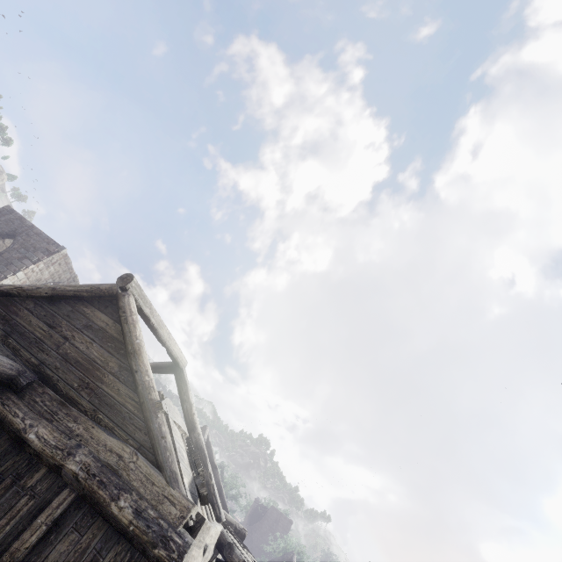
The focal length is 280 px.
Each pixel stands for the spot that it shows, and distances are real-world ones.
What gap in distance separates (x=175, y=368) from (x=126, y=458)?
5933 mm

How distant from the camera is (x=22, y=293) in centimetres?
700

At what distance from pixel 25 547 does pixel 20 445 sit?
5.23 ft

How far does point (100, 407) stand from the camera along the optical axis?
5594mm

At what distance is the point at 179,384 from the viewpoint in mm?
10398

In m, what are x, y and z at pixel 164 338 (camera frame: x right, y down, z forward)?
(-3.81, 1.88, 9.20)

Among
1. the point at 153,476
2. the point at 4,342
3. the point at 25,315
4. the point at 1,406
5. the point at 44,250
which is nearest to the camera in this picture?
the point at 153,476

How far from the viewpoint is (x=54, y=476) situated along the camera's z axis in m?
4.67

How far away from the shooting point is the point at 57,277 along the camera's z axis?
21312 mm

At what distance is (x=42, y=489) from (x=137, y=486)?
144 cm

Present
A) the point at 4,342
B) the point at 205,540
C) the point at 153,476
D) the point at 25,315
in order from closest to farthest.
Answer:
the point at 153,476, the point at 205,540, the point at 4,342, the point at 25,315

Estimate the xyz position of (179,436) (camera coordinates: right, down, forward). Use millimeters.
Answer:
(-2304, 3540, 6383)

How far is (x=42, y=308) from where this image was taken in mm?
6879

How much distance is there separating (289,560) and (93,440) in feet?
111

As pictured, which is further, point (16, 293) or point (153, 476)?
point (16, 293)

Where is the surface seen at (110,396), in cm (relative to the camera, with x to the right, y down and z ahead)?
(-348, 235, 573)

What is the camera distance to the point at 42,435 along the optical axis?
4.98 meters

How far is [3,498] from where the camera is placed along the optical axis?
4.37 metres

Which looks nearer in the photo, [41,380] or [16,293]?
[41,380]

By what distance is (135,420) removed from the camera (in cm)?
548

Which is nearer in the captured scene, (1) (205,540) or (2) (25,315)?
(1) (205,540)

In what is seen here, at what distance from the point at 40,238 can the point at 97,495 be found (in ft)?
73.3

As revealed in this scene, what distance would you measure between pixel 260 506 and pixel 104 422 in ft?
173
